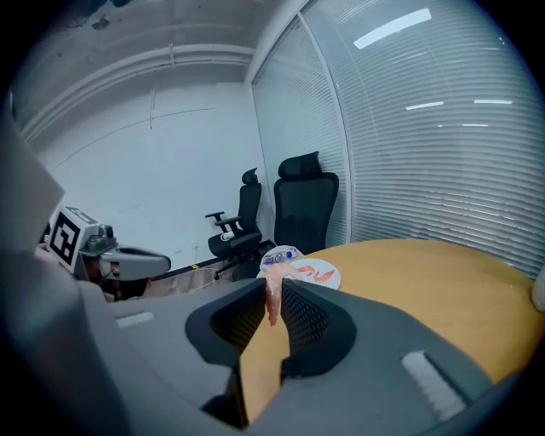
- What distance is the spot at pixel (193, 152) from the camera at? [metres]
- Close to 1.301 m.
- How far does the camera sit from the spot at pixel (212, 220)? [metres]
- About 1.535 m.
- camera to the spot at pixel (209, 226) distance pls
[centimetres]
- 152.8 cm from the camera.
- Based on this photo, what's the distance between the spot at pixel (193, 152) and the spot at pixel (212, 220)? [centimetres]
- About 86.8 cm.
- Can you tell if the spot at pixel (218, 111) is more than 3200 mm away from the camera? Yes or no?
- No
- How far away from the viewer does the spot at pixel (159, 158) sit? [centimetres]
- Maybe 113.6 cm.
